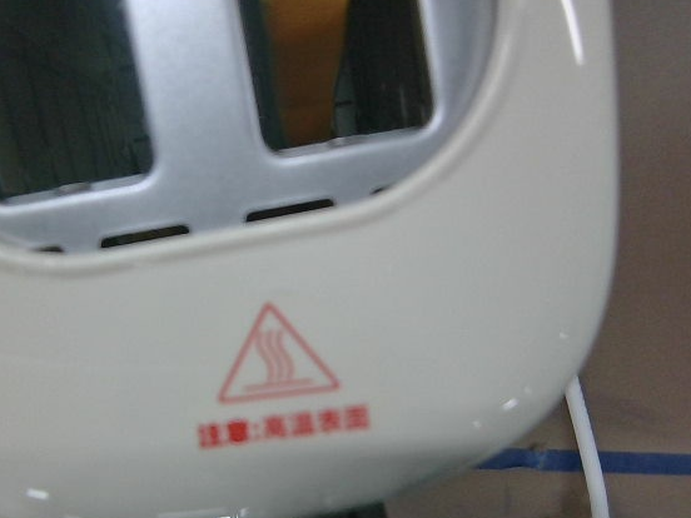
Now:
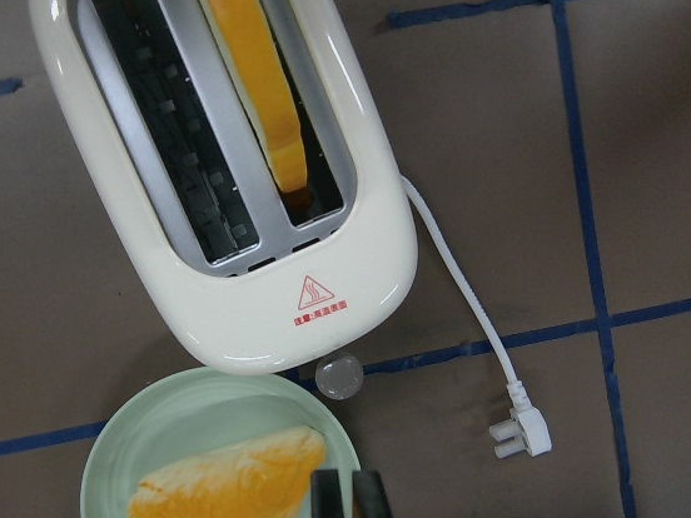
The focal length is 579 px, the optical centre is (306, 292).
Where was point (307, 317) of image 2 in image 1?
[240, 429]
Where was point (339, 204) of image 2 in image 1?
[419, 116]
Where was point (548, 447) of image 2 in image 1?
out of view
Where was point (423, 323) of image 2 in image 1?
hidden
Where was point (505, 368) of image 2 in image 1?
[594, 507]
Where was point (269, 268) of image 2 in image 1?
[164, 253]
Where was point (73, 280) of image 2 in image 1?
out of view
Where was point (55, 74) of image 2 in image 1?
out of view
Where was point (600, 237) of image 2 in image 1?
out of view
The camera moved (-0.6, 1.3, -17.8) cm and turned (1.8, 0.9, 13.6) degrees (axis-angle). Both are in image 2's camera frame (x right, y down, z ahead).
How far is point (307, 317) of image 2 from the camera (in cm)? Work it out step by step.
Match in image 1: (240, 429)
Lens distortion: small
With the camera's turn undone = (240, 429) rotated by (-1.8, -0.9, -13.6) degrees = (267, 461)
Disparity in y = 461 - 317 = 144 px
Pixels from centre = 461 - 292 = 169 px
Depth = (focal length * move down - pixels from centre * move ahead) / disparity = (579 * 1.3 - 169 * (-17.8)) / 144 = (752.7 - (-3008.2)) / 144 = 3760.9 / 144 = 26.1 cm
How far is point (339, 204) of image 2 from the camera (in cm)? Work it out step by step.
Match in image 1: (419, 116)
Lens distortion: small
With the camera's turn undone = (419, 116) rotated by (-1.8, -0.9, -13.6) degrees = (367, 116)
Disparity in y = 116 - 204 = -88 px
Pixels from centre = 116 - 292 = -176 px
Depth = (focal length * move down - pixels from centre * move ahead) / disparity = (579 * 1.3 - (-176) * (-17.8)) / (-88) = (752.7 - 3132.8) / (-88) = -2380.1 / (-88) = 27.0 cm
